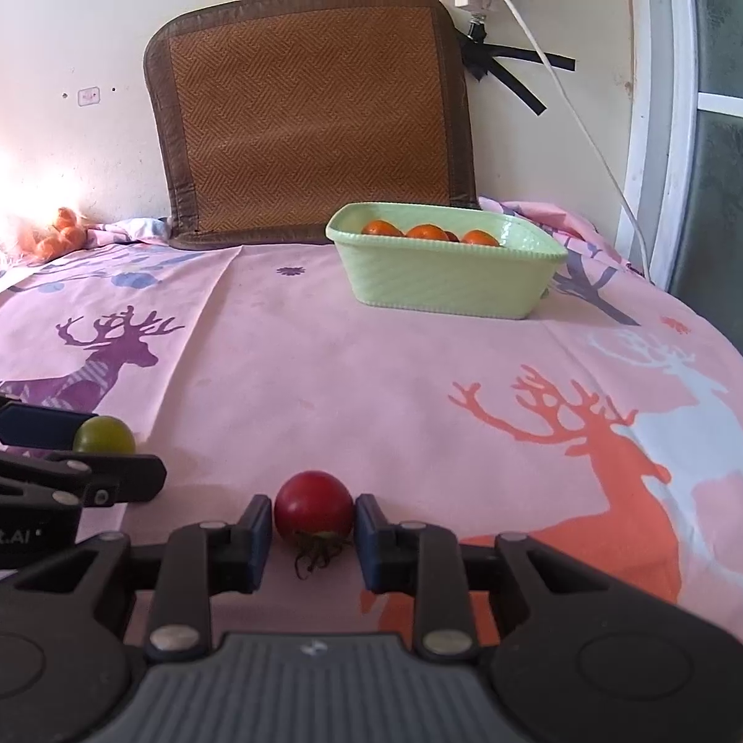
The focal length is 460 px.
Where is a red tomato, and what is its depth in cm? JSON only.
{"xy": [312, 503], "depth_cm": 13.1}
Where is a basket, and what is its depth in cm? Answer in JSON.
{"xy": [501, 280], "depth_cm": 27.3}
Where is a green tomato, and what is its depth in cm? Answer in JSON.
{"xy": [103, 433], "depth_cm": 16.9}
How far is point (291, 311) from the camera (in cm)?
30.6
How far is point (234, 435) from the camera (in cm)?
20.1
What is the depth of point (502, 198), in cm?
52.9
